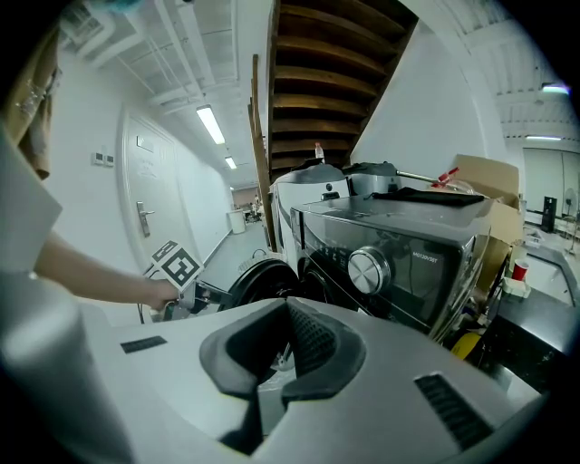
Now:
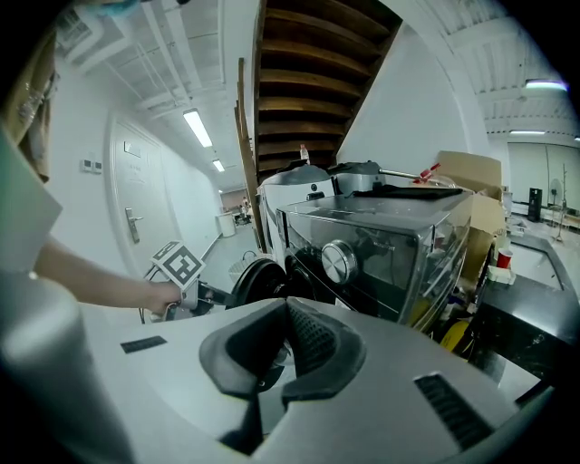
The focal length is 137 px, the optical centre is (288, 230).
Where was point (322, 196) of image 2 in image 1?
[337, 196]
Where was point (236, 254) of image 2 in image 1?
[246, 251]
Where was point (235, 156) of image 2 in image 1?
[247, 153]
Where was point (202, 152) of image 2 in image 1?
[215, 149]
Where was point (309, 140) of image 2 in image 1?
[323, 139]
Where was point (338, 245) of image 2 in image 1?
[370, 252]
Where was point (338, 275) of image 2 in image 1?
[368, 285]
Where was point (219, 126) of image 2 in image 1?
[232, 123]
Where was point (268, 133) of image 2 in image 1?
[282, 131]
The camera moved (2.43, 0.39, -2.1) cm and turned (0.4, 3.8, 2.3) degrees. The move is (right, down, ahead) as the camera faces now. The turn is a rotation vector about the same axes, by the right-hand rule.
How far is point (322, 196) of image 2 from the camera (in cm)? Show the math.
Match in image 1: (337, 196)
Lens distortion: small
Corrected for the turn = (337, 196) rotated by (-0.4, -3.8, -2.3) degrees = (326, 196)
Shift in x = 326 - 322 = 4 px, too small to triangulate
Depth ≈ 95.2 cm
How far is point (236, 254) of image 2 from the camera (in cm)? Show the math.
Match in image 1: (246, 251)
Lens distortion: small
Corrected for the turn = (246, 251) rotated by (-0.4, -3.8, -2.3) degrees = (237, 254)
Shift in x = 237 - 236 = 1 px, too small to triangulate
Depth ≈ 248.7 cm
